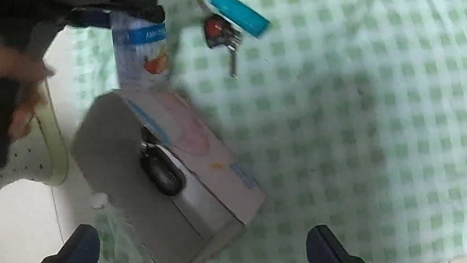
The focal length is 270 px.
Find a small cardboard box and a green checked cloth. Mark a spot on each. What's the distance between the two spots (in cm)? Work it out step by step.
Small cardboard box: at (186, 228), depth: about 31.7 cm
Green checked cloth: at (372, 113), depth: about 24.7 cm
Difference in the image plane: about 23.7 cm
Depth difference = 31.7 - 24.7 = 7.0 cm
Distance = sqrt(difference in the image plane^2 + depth difference^2) = sqrt(23.7^2 + 7.0^2) = 24.7 cm
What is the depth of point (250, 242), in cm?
31.7
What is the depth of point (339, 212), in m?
0.273
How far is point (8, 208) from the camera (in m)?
0.510
